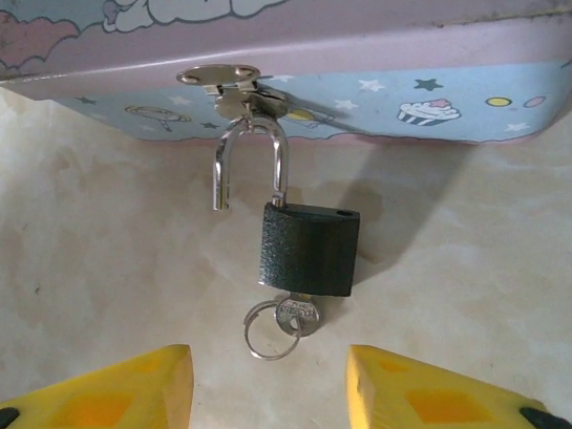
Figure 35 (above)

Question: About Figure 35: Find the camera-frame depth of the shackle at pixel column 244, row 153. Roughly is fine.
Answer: 17 cm

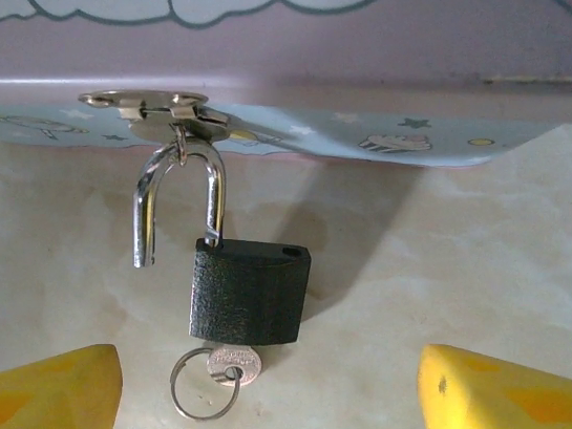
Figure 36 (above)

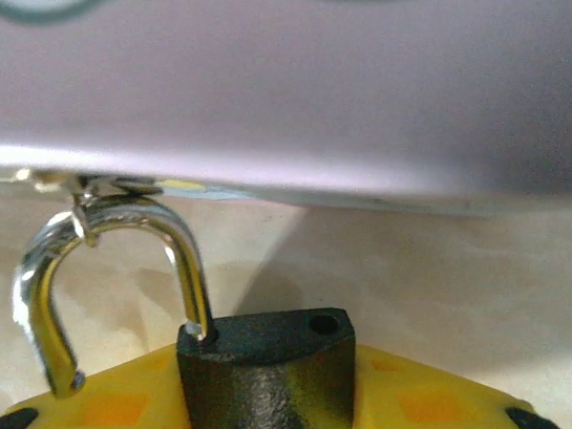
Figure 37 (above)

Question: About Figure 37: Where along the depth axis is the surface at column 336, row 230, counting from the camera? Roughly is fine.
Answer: 10 cm

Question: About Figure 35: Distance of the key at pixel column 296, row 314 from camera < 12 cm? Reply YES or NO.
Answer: NO

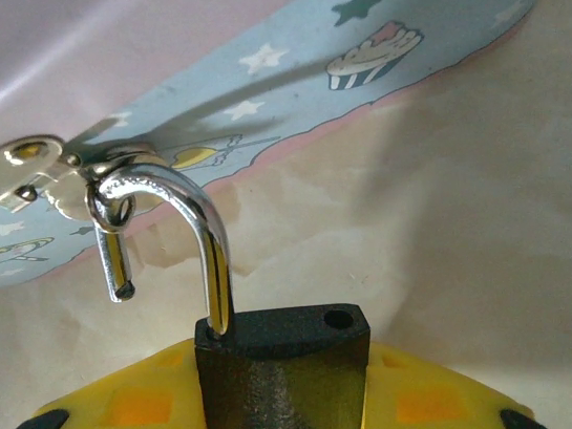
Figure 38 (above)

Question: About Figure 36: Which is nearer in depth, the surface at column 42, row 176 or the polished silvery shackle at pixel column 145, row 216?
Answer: The polished silvery shackle at pixel column 145, row 216

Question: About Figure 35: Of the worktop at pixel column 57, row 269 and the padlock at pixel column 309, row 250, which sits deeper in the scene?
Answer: The worktop

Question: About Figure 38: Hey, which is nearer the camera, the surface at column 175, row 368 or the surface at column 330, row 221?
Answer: The surface at column 175, row 368

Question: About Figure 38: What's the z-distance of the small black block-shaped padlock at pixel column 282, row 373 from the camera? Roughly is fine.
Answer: 7 cm

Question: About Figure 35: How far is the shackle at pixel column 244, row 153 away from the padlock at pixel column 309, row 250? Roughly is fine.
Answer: 6 cm

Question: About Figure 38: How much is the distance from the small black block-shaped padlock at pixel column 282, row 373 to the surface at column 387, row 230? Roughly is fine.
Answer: 4 cm

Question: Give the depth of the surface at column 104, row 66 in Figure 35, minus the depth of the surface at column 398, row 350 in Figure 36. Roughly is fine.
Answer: -2 cm

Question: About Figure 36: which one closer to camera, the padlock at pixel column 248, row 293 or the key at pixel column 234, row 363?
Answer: The padlock

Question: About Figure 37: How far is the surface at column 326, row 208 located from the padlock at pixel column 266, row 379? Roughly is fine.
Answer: 4 cm

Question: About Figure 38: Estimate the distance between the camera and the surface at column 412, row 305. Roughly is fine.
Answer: 10 cm

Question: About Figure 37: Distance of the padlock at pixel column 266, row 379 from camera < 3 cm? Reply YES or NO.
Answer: NO

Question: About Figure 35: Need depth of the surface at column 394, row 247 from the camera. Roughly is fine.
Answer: 14 cm

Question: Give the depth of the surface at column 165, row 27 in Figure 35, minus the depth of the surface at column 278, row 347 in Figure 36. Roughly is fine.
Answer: -3 cm

